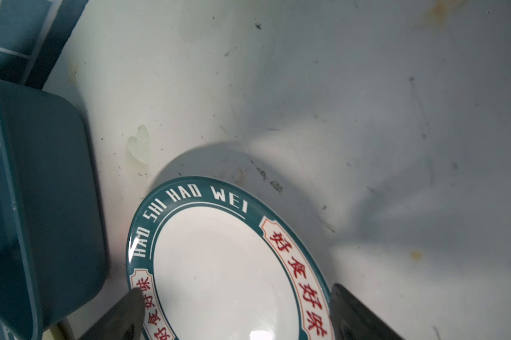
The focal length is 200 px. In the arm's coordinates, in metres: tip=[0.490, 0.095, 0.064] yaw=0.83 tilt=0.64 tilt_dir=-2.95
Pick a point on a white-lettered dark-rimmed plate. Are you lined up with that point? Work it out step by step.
White-lettered dark-rimmed plate: pixel (222, 267)
Spot straight below the gripper: (267, 255)
Error right in the image ~ -0.038 m
Error up in the image ~ -0.020 m
Image right, in the arm's axes = (cos(yaw), sin(yaw)) = (cos(0.83), sin(0.83)) = (0.675, 0.738)
Image up, in the arm's axes = (-sin(yaw), cos(yaw)) = (-0.738, 0.675)
Move = error right * image right + error up * image up = -0.038 * (0.675, 0.738) + (-0.020) * (-0.738, 0.675) = (-0.011, -0.042) m
Target = tip + move = (0.490, 0.095) + (-0.011, -0.042) = (0.479, 0.053) m
Distance to move = sqrt((-0.011)**2 + (-0.042)**2) = 0.043 m
Lined up (within 0.02 m)? 0.043 >= 0.02, so no
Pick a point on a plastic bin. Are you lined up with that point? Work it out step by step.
Plastic bin: pixel (19, 175)
Spot straight below the gripper: (267, 255)
Error right in the image ~ -0.183 m
Error up in the image ~ 0.046 m
Image right, in the arm's axes = (cos(yaw), sin(yaw)) = (cos(0.83), sin(0.83)) = (0.675, 0.738)
Image up, in the arm's axes = (-sin(yaw), cos(yaw)) = (-0.738, 0.675)
Move = error right * image right + error up * image up = -0.183 * (0.675, 0.738) + 0.046 * (-0.738, 0.675) = (-0.157, -0.104) m
Target = tip + move = (0.490, 0.095) + (-0.157, -0.104) = (0.333, -0.009) m
Distance to move = sqrt((-0.157)**2 + (-0.104)**2) = 0.188 m
Lined up (within 0.02 m)? 0.188 >= 0.02, so no
